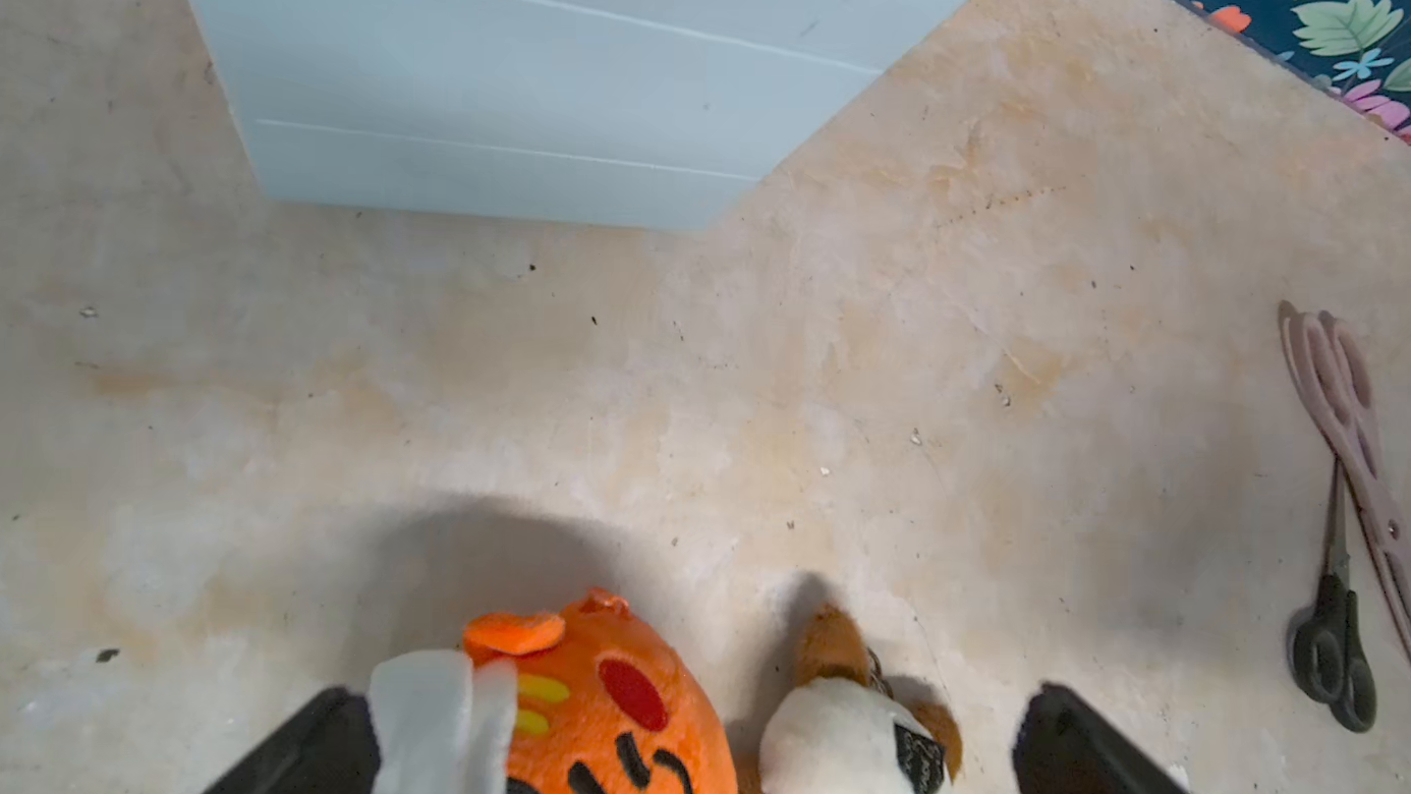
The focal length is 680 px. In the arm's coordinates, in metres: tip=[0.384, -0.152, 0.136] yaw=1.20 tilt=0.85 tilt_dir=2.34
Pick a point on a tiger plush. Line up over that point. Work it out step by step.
Tiger plush: at (608, 766)
Going straight down, the gripper lands at: (562, 646)
Offset right in the image ≈ 0.007 m
Offset up in the image ≈ -0.022 m
Image right, in the arm's axes = (cos(yaw), sin(yaw)) = (cos(1.20), sin(1.20)) = (0.362, 0.932)
Image up, in the arm's axes = (-sin(yaw), cos(yaw)) = (-0.932, 0.362)
Move = offset right × image right + offset up × image up = 0.007 × (0.362, 0.932) + (-0.022) × (-0.932, 0.362) = (0.023, -0.001) m
Goal = tip + move = (0.384, -0.152) + (0.023, -0.001) = (0.407, -0.153) m
Length of the move = √(0.023² + (-0.001)²) = 0.023 m
Lined up already (within 0.02 m)? 0.023 ≥ 0.02, so no
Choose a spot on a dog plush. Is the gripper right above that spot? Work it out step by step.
Dog plush: at (864, 786)
Going straight down, the gripper lands at: (562, 646)
Offset right in the image ≈ 0.088 m
Offset up in the image ≈ -0.040 m
Image right, in the arm's axes = (cos(yaw), sin(yaw)) = (cos(1.20), sin(1.20)) = (0.362, 0.932)
Image up, in the arm's axes = (-sin(yaw), cos(yaw)) = (-0.932, 0.362)
Move = offset right × image right + offset up × image up = 0.088 × (0.362, 0.932) + (-0.040) × (-0.932, 0.362) = (0.069, 0.068) m
Goal = tip + move = (0.384, -0.152) + (0.069, 0.068) = (0.453, -0.084) m
Length of the move = √(0.069² + 0.068²) = 0.097 m
Lined up (within 0.02 m)? 0.097 ≥ 0.02, so no
